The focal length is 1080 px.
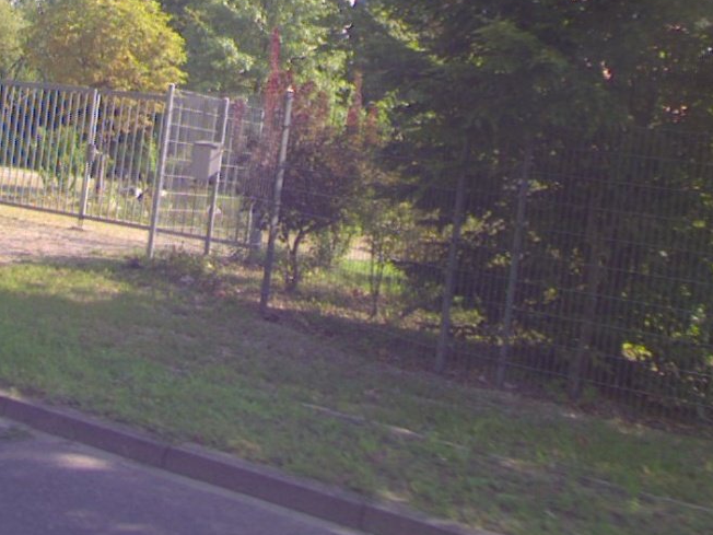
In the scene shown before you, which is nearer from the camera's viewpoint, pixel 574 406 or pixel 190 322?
pixel 574 406

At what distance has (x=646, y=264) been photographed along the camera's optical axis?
27.8ft

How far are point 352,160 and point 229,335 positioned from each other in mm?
3470

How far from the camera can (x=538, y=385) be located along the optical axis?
8.80 meters

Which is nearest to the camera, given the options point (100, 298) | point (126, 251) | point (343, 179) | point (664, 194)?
point (664, 194)

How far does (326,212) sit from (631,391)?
367 cm

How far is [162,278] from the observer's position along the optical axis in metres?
11.7

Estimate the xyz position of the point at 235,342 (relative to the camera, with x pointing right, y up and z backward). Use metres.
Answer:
(-0.94, -0.55, -8.31)

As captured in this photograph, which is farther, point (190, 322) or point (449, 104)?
point (190, 322)

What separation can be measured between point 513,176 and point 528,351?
71.7 inches

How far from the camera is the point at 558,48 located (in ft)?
27.4

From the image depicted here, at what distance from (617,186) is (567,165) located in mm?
394

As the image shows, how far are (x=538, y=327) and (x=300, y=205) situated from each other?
3.16 metres

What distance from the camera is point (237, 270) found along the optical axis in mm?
14049

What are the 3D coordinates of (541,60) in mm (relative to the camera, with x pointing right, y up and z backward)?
(1183, 1307, -7215)

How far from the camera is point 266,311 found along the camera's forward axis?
10.6 metres

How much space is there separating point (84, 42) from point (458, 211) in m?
17.8

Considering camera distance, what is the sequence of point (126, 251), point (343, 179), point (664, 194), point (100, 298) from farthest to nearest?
point (126, 251)
point (343, 179)
point (100, 298)
point (664, 194)

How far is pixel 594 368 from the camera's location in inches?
360

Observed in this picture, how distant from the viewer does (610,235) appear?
8.54 metres

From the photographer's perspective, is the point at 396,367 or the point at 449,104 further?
the point at 396,367

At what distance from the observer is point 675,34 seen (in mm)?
8707

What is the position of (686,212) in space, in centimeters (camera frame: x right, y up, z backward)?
(250, 43, -890)
